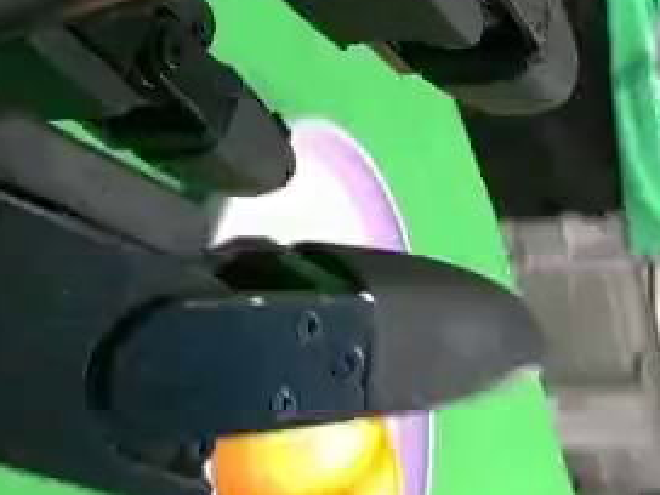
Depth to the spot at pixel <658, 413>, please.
That's 1.421 m.
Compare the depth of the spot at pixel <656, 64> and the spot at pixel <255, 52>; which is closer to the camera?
Pretty sure it's the spot at pixel <255, 52>.
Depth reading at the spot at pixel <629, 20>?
1.005 m or so.
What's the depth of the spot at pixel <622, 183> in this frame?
That's 1.139 m.
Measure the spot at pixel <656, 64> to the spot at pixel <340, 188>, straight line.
Close to 0.781 m.
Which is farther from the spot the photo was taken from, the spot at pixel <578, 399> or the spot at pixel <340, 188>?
The spot at pixel <578, 399> is more distant.
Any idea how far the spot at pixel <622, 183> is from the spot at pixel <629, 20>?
Straight line: 0.218 m.
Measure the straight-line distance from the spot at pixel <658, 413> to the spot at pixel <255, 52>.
They're about 1.217 m apart.
